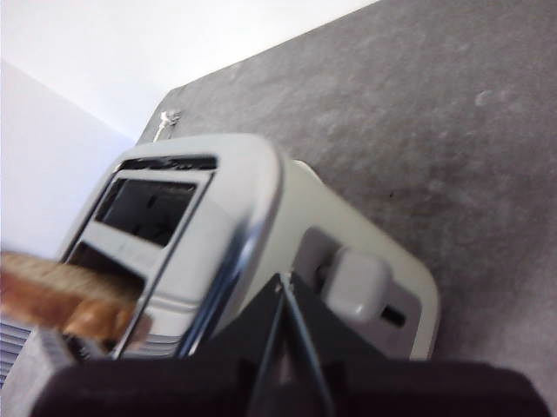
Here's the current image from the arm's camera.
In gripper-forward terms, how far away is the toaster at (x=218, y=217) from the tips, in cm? 5.0 cm
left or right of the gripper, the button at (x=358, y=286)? right
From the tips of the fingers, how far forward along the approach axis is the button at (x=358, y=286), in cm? 3.7 cm
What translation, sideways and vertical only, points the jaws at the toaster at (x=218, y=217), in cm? left: 2.9 cm, then up: 0.7 cm
